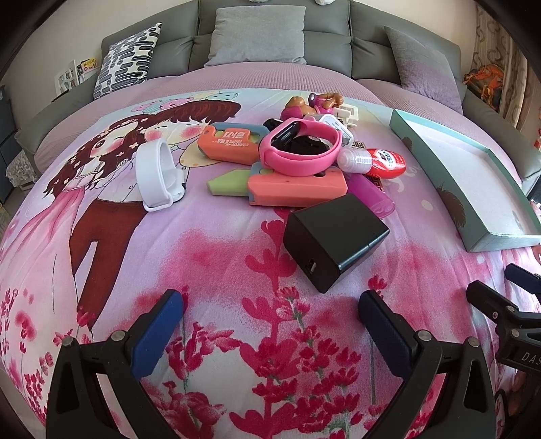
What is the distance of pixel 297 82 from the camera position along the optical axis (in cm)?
40.2

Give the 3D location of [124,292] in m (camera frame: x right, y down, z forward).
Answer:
(-0.091, 0.037, 0.103)

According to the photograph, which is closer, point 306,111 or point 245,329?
point 245,329

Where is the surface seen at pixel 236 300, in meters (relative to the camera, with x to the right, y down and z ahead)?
(-0.018, 0.036, 0.106)

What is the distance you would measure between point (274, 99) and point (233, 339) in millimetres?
329

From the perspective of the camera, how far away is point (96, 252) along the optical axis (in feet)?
0.387

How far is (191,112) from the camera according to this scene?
252 mm

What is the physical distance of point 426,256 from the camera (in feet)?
0.401

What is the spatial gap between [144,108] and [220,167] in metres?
0.295

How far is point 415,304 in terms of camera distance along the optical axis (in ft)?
0.332

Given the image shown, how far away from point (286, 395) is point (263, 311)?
46mm

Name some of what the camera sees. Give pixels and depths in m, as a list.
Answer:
- black charger block (334, 239): 0.099 m
- purple tube (375, 196): 0.125 m
- orange foam carrot knife (298, 184): 0.135 m
- white wristband (158, 172): 0.122 m
- pink cartoon-print blanket (210, 270): 0.116 m

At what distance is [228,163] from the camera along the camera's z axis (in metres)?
0.182

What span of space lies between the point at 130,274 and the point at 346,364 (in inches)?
5.39

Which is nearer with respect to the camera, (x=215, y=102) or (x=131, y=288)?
(x=131, y=288)

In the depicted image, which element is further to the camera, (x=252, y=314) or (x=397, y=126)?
(x=397, y=126)

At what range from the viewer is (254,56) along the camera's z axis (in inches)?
22.95

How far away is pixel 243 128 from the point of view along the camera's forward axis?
175mm
